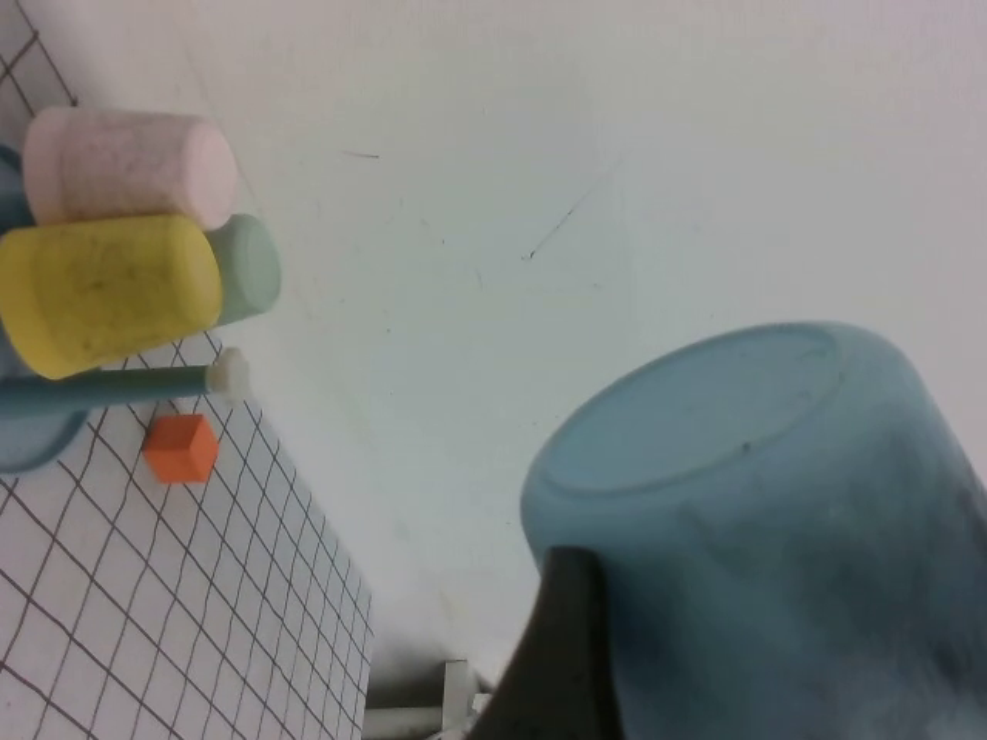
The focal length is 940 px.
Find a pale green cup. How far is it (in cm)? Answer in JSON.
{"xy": [249, 270], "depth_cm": 57.0}
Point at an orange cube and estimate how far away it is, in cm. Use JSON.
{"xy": [182, 447], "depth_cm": 71.1}
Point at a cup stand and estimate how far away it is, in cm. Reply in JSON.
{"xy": [31, 424], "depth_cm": 59.4}
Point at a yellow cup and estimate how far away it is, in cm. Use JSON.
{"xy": [101, 295], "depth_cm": 47.9}
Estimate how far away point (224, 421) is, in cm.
84.5
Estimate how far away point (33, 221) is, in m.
0.559
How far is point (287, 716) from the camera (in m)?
0.915
